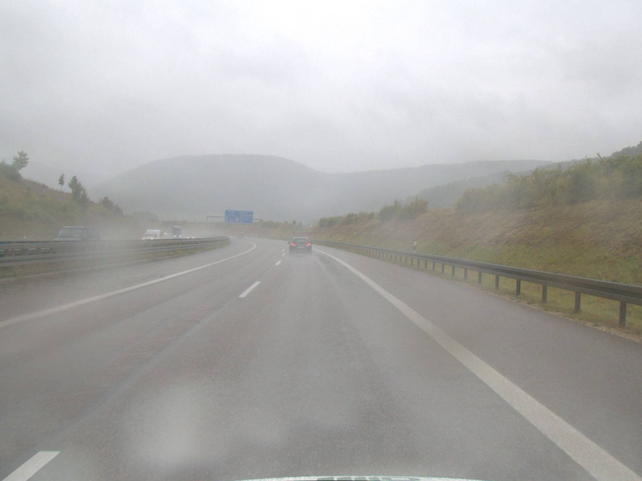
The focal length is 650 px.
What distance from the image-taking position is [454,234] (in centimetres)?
4906

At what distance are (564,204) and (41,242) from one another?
26460mm

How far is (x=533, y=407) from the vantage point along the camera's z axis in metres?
5.80

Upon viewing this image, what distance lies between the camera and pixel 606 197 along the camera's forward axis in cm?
2995

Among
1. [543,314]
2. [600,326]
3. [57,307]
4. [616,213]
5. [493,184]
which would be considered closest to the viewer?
[600,326]

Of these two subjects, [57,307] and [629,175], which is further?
[629,175]

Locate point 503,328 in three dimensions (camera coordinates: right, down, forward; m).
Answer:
(3.11, 1.44, 10.99)

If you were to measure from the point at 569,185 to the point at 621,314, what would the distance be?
2200cm

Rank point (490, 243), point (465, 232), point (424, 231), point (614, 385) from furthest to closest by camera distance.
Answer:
point (424, 231)
point (465, 232)
point (490, 243)
point (614, 385)

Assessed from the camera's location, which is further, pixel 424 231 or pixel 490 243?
pixel 424 231

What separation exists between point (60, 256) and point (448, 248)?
27859 millimetres

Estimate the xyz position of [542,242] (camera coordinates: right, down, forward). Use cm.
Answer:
(1023, 9, 2974)

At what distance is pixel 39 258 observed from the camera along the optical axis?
24368 mm

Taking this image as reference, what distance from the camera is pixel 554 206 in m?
36.1

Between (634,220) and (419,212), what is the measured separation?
184 feet

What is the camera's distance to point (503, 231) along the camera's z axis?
3803cm

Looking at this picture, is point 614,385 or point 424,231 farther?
point 424,231

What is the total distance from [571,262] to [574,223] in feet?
19.2

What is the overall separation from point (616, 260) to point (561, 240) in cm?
706

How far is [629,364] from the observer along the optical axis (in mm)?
7908

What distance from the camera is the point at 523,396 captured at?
6.29 meters

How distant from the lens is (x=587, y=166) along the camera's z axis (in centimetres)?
3511

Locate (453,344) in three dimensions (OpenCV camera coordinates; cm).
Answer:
(194, 145, 945)
